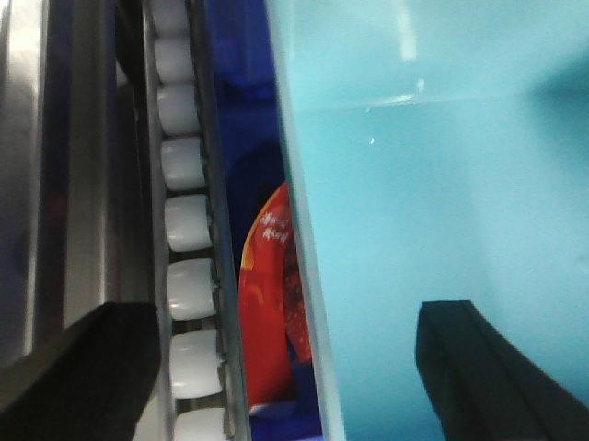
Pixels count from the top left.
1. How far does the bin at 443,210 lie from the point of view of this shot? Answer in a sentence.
The bin at 443,210 lies at roughly 25.1 centimetres from the camera.
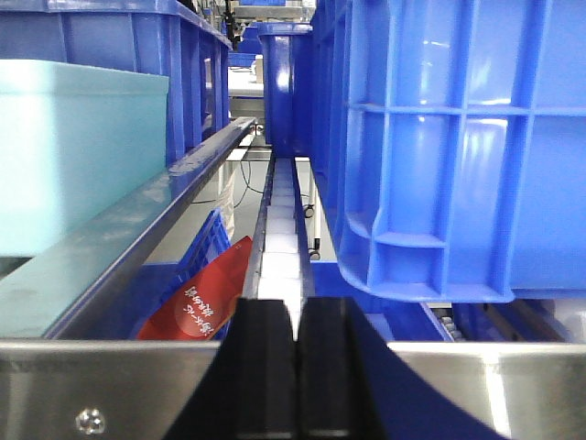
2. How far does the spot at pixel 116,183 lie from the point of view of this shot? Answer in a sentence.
The spot at pixel 116,183 lies at roughly 34.8 centimetres from the camera.
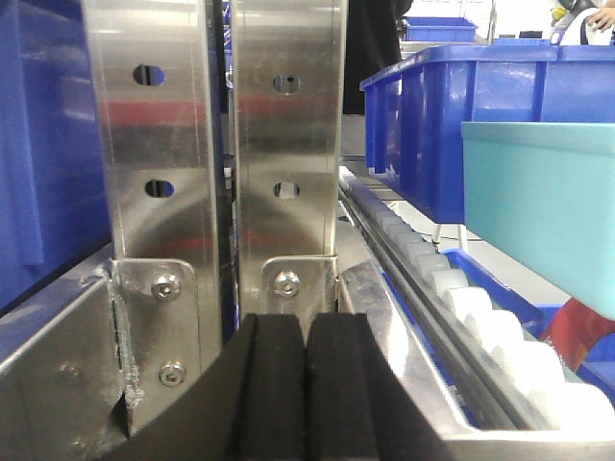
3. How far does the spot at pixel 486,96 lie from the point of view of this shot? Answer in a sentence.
The spot at pixel 486,96 lies at roughly 44.4 centimetres from the camera.
